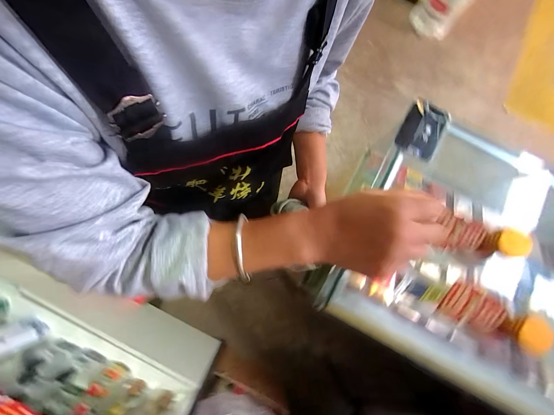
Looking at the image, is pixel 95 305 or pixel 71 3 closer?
pixel 71 3

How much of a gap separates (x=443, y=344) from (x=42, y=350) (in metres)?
1.128

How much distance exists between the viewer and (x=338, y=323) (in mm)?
1494

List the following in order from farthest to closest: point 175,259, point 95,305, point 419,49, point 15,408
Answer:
point 419,49, point 95,305, point 15,408, point 175,259

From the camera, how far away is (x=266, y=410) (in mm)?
928

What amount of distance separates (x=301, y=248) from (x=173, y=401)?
0.895 meters

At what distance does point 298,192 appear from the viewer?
469mm

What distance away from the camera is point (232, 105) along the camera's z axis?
0.768ft

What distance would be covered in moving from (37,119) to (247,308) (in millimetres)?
1419

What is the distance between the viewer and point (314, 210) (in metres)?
0.234

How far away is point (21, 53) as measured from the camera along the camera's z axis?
126mm

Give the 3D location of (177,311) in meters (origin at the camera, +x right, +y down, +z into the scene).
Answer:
(-0.516, 0.541, 1.266)

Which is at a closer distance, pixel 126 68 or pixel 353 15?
pixel 126 68

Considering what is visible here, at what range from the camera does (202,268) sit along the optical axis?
21.8 cm

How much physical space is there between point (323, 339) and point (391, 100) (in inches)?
57.56

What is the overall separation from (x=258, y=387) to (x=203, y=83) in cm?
138.9

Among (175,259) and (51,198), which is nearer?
(51,198)

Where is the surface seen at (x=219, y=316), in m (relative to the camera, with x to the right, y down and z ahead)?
(-0.312, 0.590, 1.319)

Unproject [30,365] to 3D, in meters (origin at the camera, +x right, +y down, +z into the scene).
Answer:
(-0.718, 0.460, 0.712)

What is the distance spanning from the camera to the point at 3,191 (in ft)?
0.500

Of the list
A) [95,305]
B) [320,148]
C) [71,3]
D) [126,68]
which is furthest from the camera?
[95,305]

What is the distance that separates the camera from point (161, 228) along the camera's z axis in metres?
0.235

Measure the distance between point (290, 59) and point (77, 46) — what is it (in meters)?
0.179
